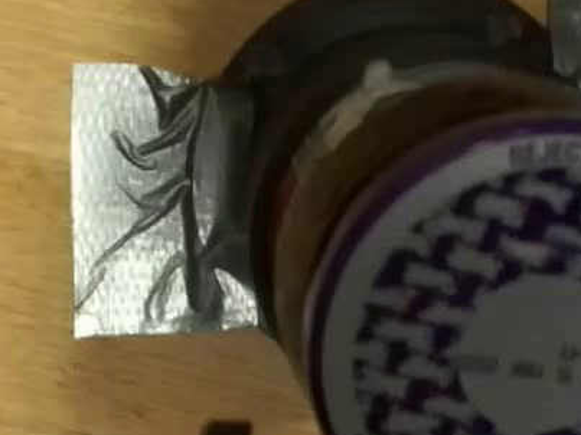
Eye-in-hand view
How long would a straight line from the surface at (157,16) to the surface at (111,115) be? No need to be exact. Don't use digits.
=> twenty-seven millimetres
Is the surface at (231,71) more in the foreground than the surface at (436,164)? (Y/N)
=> N
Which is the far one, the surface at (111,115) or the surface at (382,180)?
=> the surface at (111,115)
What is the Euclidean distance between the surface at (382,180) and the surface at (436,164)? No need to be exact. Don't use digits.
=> eight millimetres
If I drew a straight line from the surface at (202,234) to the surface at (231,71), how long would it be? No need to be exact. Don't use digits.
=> forty-two millimetres
